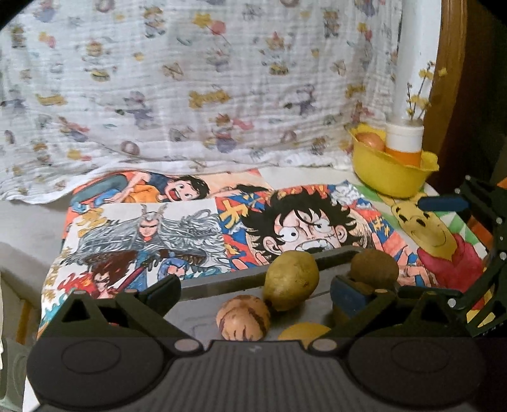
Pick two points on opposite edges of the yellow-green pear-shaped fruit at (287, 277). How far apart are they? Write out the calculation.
Real size ≈ 5.3 cm
Opposite edges: (273, 260), (305, 299)
Size in the image = sqrt((305 - 273)^2 + (299 - 260)^2) = 50 px
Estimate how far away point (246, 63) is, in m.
0.340
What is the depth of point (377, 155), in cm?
37.9
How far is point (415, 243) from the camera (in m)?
0.331
